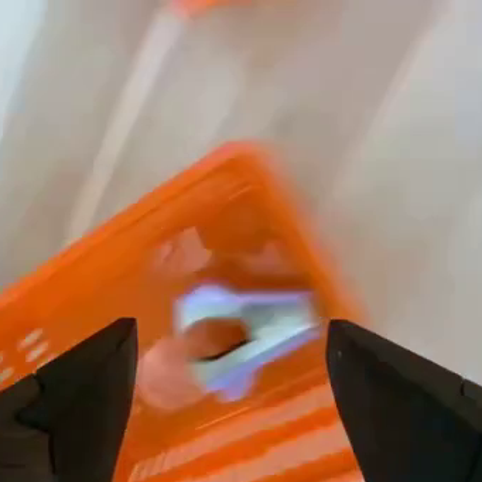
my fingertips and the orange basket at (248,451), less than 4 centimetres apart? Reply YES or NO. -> NO
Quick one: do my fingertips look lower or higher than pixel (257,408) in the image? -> higher
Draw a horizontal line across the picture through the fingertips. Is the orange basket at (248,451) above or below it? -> below
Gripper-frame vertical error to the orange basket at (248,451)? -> 8.1 centimetres down
